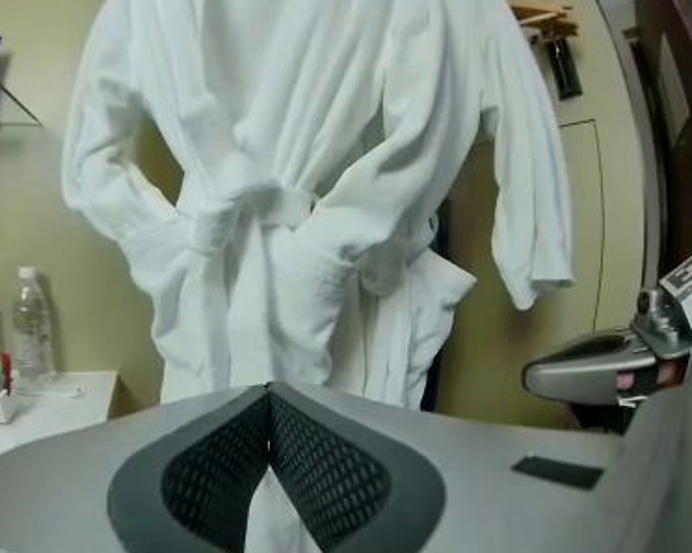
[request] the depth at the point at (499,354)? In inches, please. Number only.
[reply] 31.3
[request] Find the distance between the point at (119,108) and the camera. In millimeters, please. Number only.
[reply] 218
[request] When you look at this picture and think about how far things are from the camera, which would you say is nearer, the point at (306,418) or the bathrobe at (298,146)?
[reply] point at (306,418)
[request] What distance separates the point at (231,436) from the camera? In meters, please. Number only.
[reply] 0.079
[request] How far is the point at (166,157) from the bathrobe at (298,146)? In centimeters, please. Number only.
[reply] 32.2
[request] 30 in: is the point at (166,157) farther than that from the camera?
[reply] no
